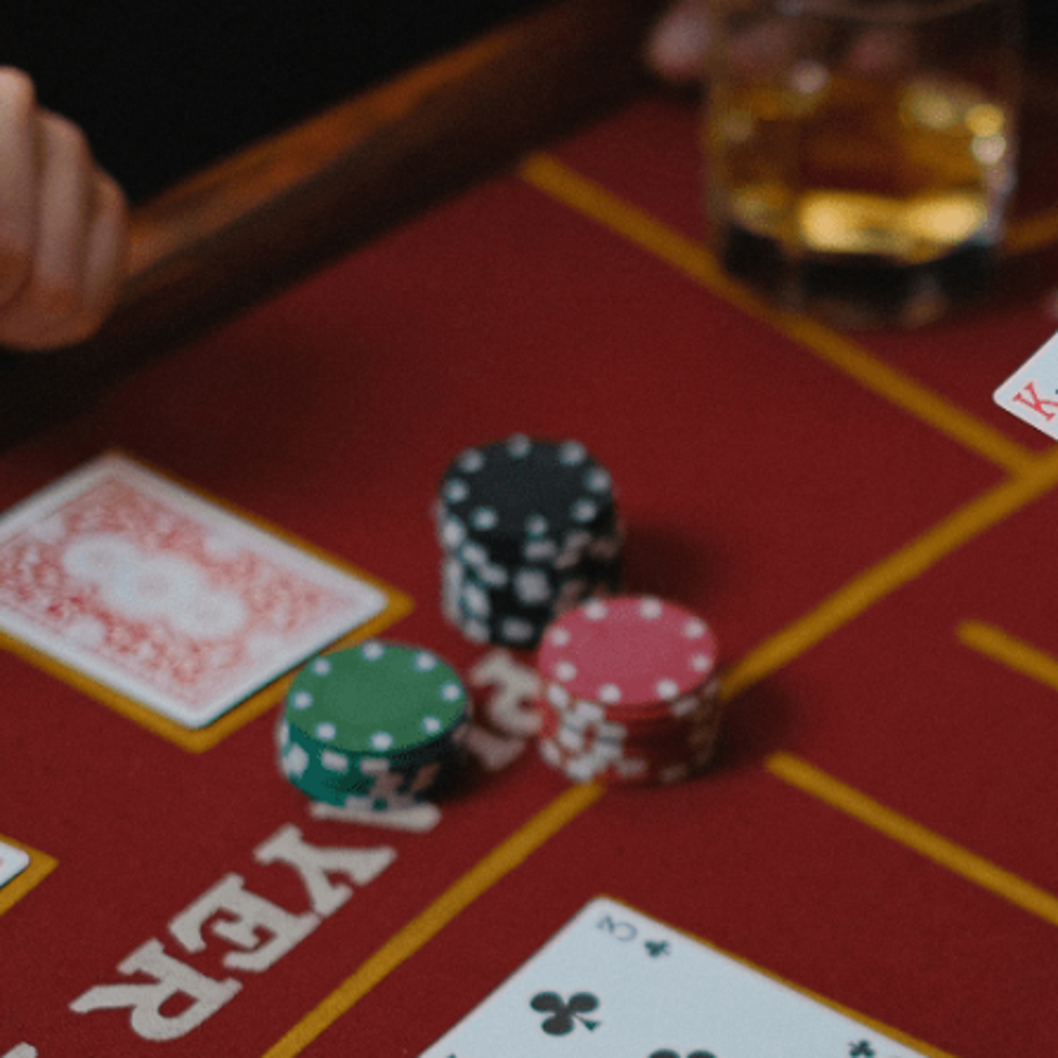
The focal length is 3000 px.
The pink poker chip at 629,652 appears at a camera distance of 0.615 m.
The real-world length of the green poker chip at 374,707 comes to approximately 0.038 m.
The maximum extent of the pink poker chip at 629,652 is roughly 0.038 m.
